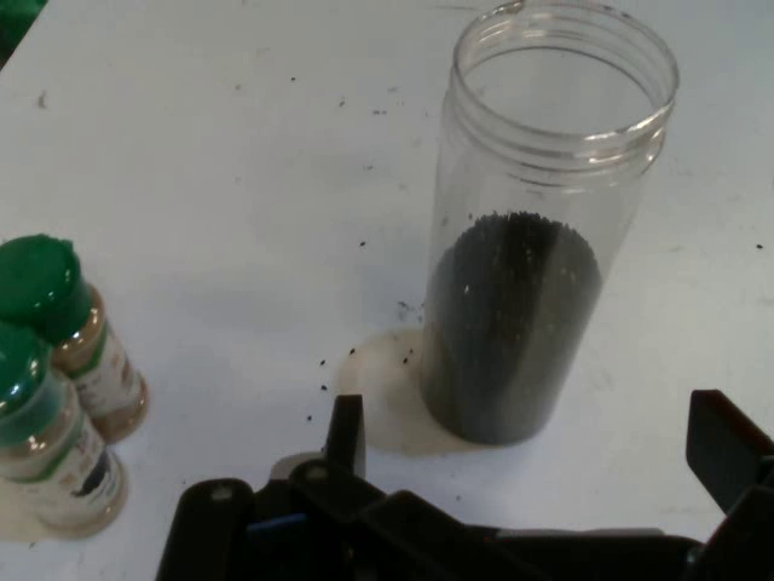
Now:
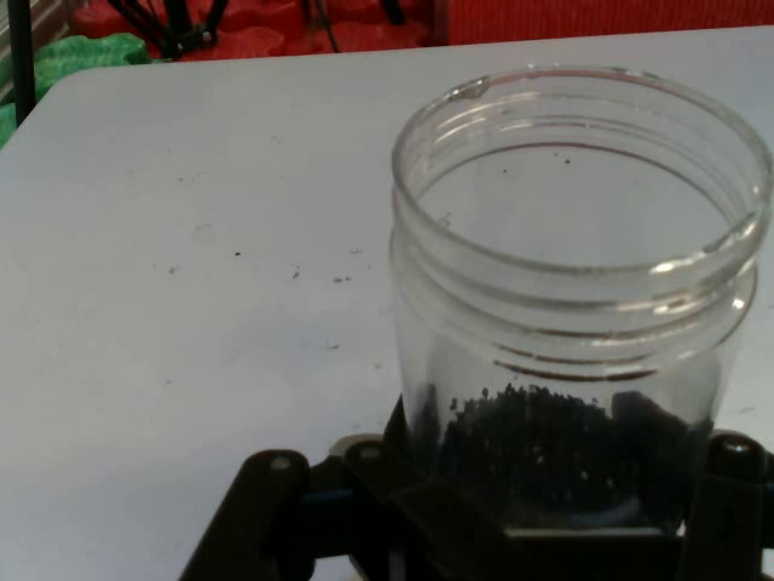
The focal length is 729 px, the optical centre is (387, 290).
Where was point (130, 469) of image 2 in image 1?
[213, 241]
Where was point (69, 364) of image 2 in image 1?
[159, 157]
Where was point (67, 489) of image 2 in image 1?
[167, 250]
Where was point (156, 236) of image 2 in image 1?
[223, 55]
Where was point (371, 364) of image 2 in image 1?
[399, 185]
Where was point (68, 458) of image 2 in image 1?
[165, 228]
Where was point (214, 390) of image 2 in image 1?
[275, 190]
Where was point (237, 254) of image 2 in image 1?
[292, 80]
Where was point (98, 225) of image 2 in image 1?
[173, 39]
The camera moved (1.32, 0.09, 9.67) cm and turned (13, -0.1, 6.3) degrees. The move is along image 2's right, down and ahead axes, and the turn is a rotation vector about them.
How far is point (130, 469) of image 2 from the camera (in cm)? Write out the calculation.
In image 1: (213, 241)
Lens distortion: small
With the camera's turn undone = (213, 241) rotated by (-13, 0.1, -6.3) degrees = (217, 427)
Disparity in x = 217 - 130 = 87 px
Pixels from centre = 217 - 387 = -170 px
Depth = (focal length · move right - pixels from centre · move ahead) / disparity = (729 · 1.32 - (-170) · 9.67) / 87 = (962.28 - (-1643.9)) / 87 = 2606.18 / 87 = 30.0 cm
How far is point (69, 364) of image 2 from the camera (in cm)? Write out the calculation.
In image 1: (159, 157)
Lens distortion: small
With the camera's turn undone = (159, 157) rotated by (-13, 0.1, -6.3) degrees = (159, 349)
Disparity in x = 159 - 69 = 90 px
Pixels from centre = 159 - 387 = -228 px
Depth = (focal length · move right - pixels from centre · move ahead) / disparity = (729 · 1.32 - (-228) · 9.67) / 90 = (962.28 - (-2204.76)) / 90 = 3167.04 / 90 = 35.2 cm
